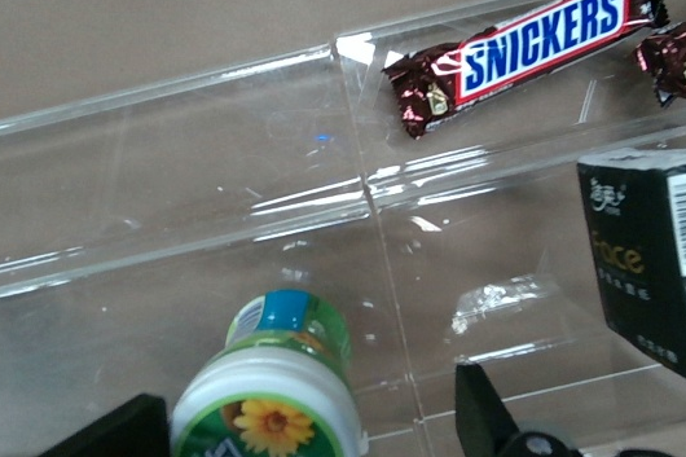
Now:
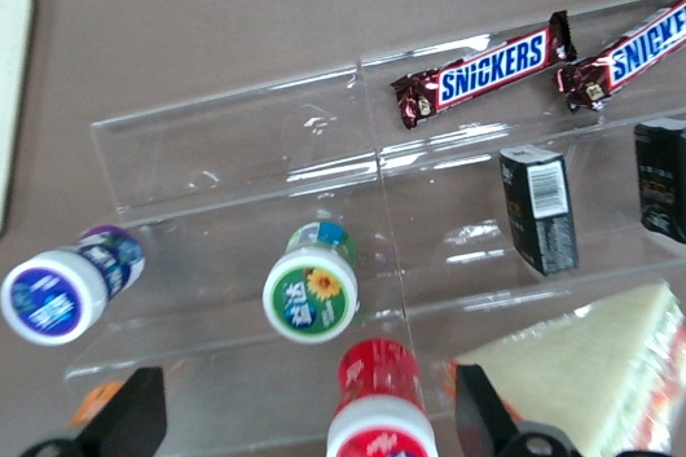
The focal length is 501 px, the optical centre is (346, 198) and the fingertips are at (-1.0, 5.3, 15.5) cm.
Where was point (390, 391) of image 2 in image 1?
out of view
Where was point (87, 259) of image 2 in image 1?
out of view
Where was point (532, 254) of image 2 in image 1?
[673, 346]
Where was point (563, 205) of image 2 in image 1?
out of view
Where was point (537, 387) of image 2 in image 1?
out of view
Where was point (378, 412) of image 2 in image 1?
out of view
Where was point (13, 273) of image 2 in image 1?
out of view
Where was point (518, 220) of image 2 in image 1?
[633, 280]
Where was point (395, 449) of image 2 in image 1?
out of view
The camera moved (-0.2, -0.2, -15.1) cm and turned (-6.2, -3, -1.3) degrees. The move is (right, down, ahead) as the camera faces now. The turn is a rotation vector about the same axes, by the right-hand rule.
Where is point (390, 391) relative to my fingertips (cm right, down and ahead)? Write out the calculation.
Same point in image 1: out of view, so can't triangulate
Depth ≈ 25.4 cm
Right of the camera = (x - centre x) × depth / focal length = (390 - 346) × 25.4 / 501 = 2.2 cm
Down from the camera = (y - centre y) × depth / focal length = (391 - 198) × 25.4 / 501 = 9.8 cm
Offset = (right, down, depth) - fingertips = (2.2, 9.8, 25.4) - (-1.0, 5.3, 15.5) = (3.2, 4.5, 9.9) cm
Between the fingers? no
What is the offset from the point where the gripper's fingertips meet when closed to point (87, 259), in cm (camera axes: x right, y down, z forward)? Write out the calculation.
Same point in image 1: out of view, so can't triangulate
Depth ≈ 30.8 cm
Right of the camera ≈ -16.1 cm
Down from the camera ≈ 3.8 cm
Offset = (right, down, depth) - fingertips = (-16.1, 3.8, 30.8) - (-1.0, 5.3, 15.5) = (-15.1, -1.5, 15.3) cm
Between the fingers? no
